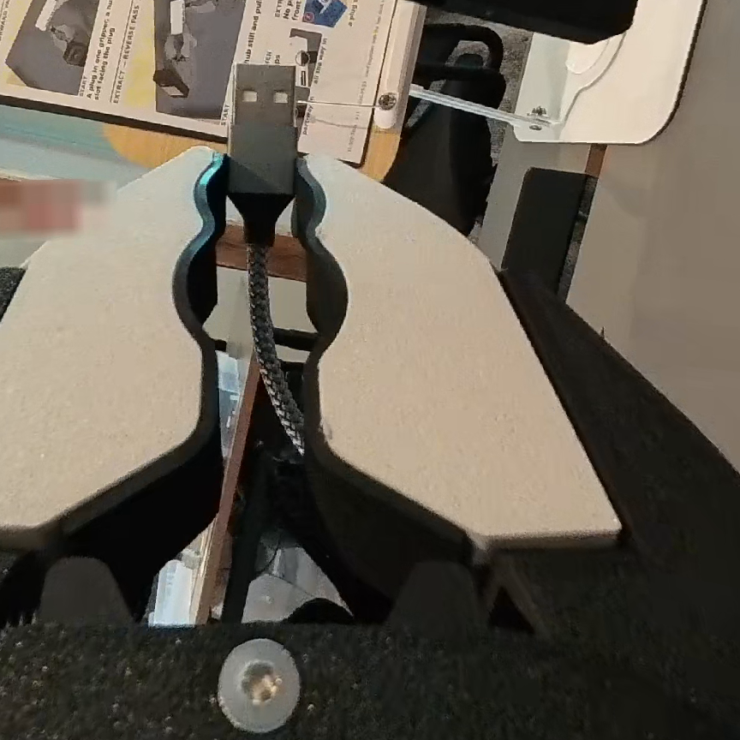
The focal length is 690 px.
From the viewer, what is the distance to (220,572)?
6.754 ft

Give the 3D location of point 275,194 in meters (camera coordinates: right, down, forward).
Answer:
(-0.018, -0.033, 0.121)

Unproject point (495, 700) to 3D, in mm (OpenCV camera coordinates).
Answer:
(8, 21, 56)

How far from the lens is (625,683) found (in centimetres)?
5.9

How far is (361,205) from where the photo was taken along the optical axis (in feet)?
0.34

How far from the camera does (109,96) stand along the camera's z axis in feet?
1.58

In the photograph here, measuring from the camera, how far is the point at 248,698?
2.23 inches

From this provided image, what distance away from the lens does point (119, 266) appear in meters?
0.09

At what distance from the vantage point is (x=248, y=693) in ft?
0.19

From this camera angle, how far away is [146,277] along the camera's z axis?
3.48 inches

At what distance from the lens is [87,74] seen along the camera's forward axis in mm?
480
